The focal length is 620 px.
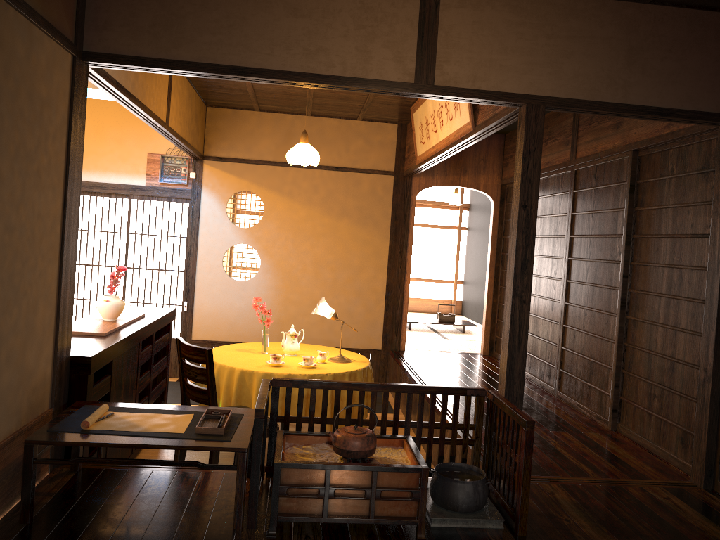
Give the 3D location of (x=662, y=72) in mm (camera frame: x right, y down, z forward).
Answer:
(1625, -965, 3345)

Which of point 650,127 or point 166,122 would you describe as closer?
point 650,127

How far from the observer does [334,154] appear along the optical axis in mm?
7060

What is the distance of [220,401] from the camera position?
14.9 ft

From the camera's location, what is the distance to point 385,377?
7.17 meters

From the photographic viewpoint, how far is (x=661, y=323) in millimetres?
4009

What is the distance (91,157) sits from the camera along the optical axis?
680 cm

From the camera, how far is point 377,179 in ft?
23.3

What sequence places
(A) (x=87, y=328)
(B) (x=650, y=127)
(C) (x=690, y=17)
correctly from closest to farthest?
(C) (x=690, y=17) < (A) (x=87, y=328) < (B) (x=650, y=127)

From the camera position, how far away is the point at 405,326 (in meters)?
7.18

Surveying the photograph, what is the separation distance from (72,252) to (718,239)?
11.2 ft

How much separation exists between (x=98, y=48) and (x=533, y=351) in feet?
15.1

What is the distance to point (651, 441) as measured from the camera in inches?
158

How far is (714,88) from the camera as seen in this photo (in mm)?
3375

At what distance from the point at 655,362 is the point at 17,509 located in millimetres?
3674

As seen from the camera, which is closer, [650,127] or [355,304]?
[650,127]

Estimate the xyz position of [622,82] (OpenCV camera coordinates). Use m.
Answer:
(1.40, -0.90, 3.32)

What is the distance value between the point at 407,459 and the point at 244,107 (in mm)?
5038

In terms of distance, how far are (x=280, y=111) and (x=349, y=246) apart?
169 cm

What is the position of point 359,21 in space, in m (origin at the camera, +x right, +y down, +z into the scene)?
(0.00, -1.18, 3.18)

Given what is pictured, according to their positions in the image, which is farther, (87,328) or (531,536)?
(87,328)

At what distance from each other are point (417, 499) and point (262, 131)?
16.9 ft

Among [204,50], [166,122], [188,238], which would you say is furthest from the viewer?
[188,238]
